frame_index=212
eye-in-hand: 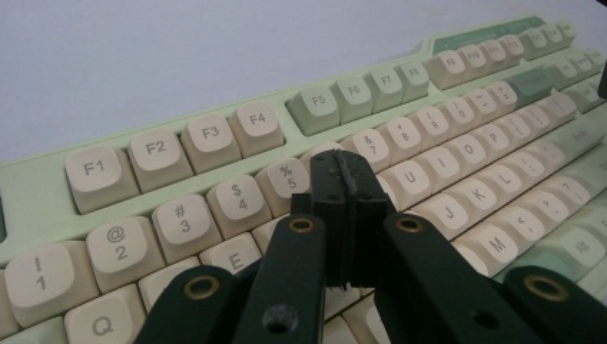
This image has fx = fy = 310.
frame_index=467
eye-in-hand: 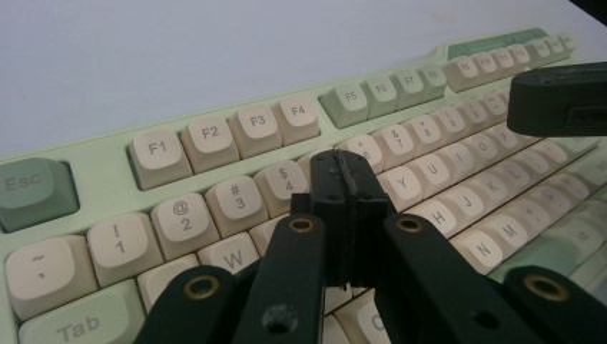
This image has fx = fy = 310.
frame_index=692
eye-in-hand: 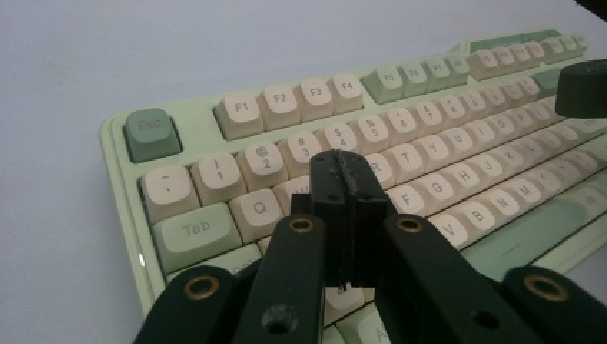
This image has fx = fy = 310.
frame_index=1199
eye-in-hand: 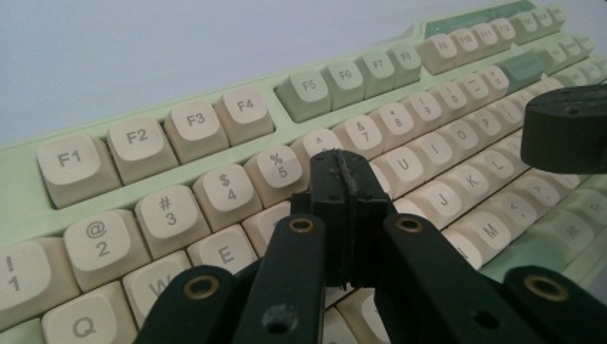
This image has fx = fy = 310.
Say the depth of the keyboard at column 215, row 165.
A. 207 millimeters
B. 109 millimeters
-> B
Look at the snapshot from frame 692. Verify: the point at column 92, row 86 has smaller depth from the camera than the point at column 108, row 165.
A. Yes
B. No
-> B
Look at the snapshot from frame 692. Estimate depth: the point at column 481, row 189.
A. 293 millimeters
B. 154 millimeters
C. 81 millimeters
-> B
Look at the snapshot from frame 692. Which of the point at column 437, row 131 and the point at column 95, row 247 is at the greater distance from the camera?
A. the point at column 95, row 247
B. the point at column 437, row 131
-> B
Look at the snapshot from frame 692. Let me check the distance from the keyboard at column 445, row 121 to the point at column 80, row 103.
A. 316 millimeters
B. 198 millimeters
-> B
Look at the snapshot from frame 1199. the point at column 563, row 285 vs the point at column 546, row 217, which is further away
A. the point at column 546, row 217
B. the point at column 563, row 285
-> A
